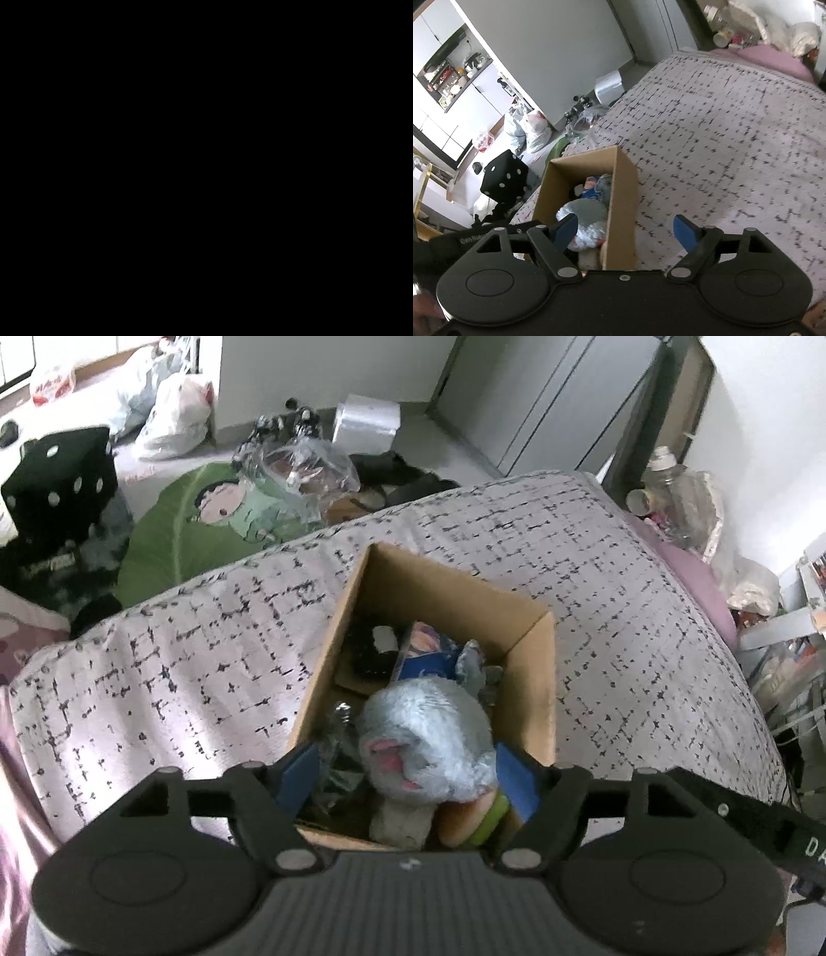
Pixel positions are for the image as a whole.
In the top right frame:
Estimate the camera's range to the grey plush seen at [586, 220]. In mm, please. I'd estimate 271 mm.
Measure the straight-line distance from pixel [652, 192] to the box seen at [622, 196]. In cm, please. Around 9 cm.
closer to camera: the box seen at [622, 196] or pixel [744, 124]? Going with the box seen at [622, 196].
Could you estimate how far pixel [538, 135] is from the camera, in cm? The camera is 131 cm from pixel [538, 135].
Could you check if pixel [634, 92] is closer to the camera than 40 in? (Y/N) Y
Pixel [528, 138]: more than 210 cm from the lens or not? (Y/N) N
